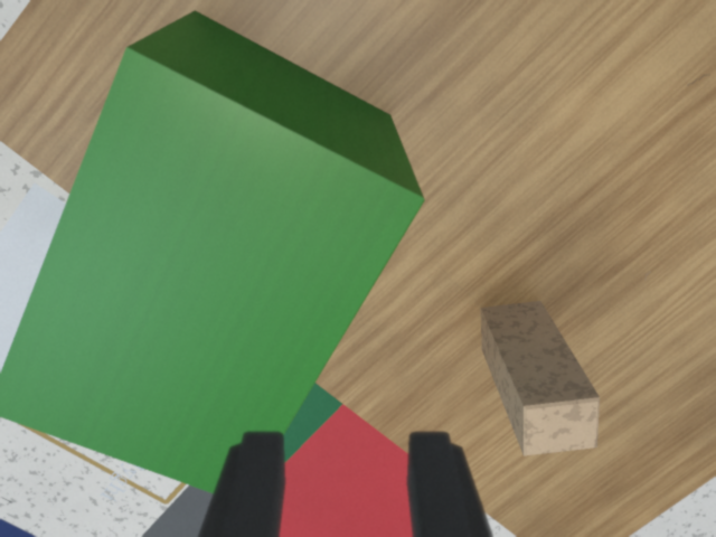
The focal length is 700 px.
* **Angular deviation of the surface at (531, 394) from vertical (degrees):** 0 degrees
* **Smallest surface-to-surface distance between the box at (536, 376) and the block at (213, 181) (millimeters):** 61 millimeters
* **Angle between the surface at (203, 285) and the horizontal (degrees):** 0 degrees
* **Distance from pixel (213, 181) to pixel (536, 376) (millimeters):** 116 millimeters
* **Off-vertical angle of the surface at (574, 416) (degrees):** 90 degrees
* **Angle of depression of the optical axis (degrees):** 65 degrees
